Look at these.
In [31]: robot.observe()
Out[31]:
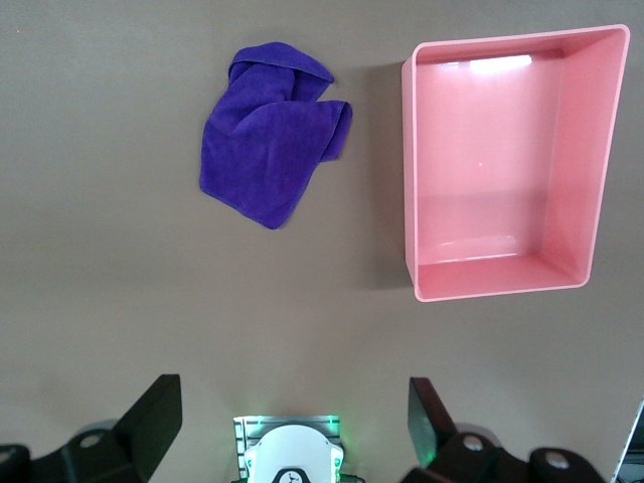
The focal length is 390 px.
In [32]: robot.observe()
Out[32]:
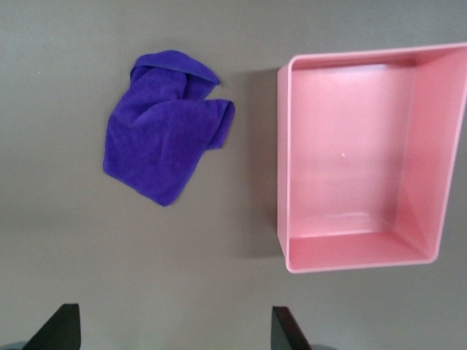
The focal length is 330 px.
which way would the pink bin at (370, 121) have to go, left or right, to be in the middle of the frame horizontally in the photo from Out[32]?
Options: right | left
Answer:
left
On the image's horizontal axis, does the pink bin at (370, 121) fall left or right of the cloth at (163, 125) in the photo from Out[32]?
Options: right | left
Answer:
right
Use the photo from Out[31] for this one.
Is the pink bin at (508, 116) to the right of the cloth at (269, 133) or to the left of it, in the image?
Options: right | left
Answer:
right
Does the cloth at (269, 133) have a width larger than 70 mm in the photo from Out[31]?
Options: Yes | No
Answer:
Yes
